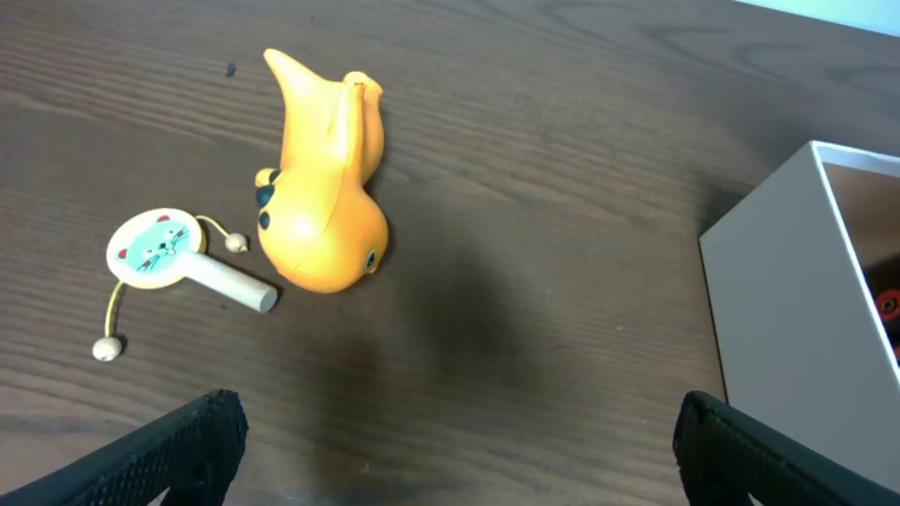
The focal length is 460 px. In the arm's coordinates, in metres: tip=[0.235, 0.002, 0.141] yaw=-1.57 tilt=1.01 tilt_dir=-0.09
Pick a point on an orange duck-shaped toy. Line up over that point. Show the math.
Orange duck-shaped toy: at (324, 224)
Spot straight below the gripper: (403, 480)
Offset right in the image ~ -0.049 m
Offset up in the image ~ 0.105 m
Image right, in the arm's axes = (cos(yaw), sin(yaw)) = (cos(-1.57), sin(-1.57)) = (0.001, -1.000)
Image up, in the arm's axes = (-sin(yaw), cos(yaw)) = (1.000, 0.001)
Move = offset right * image right + offset up * image up = -0.049 * (0.001, -1.000) + 0.105 * (1.000, 0.001) = (0.105, 0.049) m
Goal = tip + move = (0.235, 0.002) + (0.105, 0.049) = (0.340, 0.051) m
Length of the move = sqrt(0.105**2 + 0.049**2) = 0.116 m
Lined up before moving (within 0.02 m)? 0.116 >= 0.02, so no
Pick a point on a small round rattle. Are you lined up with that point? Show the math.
Small round rattle: at (158, 245)
Spot straight below the gripper: (403, 480)
Offset right in the image ~ -0.149 m
Offset up in the image ~ 0.117 m
Image right, in the arm's axes = (cos(yaw), sin(yaw)) = (cos(-1.57), sin(-1.57)) = (0.001, -1.000)
Image up, in the arm's axes = (-sin(yaw), cos(yaw)) = (1.000, 0.001)
Move = offset right * image right + offset up * image up = -0.149 * (0.001, -1.000) + 0.117 * (1.000, 0.001) = (0.117, 0.149) m
Goal = tip + move = (0.235, 0.002) + (0.117, 0.149) = (0.352, 0.151) m
Length of the move = sqrt(0.117**2 + 0.149**2) = 0.189 m
Lined up (within 0.02 m)? 0.189 >= 0.02, so no
